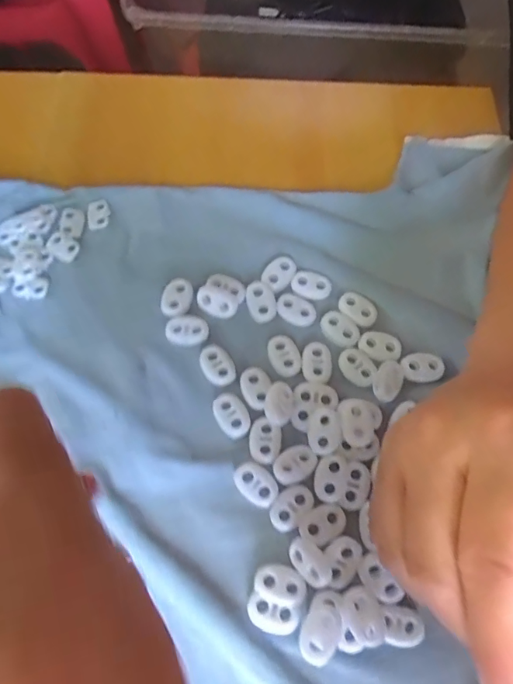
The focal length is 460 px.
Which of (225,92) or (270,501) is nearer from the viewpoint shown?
(270,501)

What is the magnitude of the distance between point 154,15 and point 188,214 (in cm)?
12.7

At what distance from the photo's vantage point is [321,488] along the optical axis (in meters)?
0.209

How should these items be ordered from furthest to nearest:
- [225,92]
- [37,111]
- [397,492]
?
[37,111] → [225,92] → [397,492]

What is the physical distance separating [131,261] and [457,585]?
0.222 m

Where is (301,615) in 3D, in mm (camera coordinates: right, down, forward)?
(19, 116, 186)

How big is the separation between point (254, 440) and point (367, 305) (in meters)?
0.096

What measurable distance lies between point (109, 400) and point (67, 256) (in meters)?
0.093

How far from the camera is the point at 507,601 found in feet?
0.362

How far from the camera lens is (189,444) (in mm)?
220

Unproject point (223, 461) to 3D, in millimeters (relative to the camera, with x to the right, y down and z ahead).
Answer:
(-16, 57, 217)

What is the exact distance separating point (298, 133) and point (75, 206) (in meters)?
0.193

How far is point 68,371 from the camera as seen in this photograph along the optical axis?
234 millimetres

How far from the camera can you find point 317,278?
258 millimetres

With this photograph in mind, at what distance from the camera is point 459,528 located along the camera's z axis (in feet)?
0.407

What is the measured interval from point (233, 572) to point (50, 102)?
1.179 ft

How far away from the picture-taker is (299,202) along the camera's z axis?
11.13 inches

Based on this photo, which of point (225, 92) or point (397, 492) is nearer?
point (397, 492)

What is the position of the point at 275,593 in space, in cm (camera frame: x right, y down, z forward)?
(0.8, 10.8, 18.9)

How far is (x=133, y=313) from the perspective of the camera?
25.3cm

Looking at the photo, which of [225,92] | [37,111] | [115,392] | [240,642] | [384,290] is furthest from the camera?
[37,111]

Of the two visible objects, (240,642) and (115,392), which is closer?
(240,642)

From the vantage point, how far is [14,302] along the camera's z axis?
0.252 m
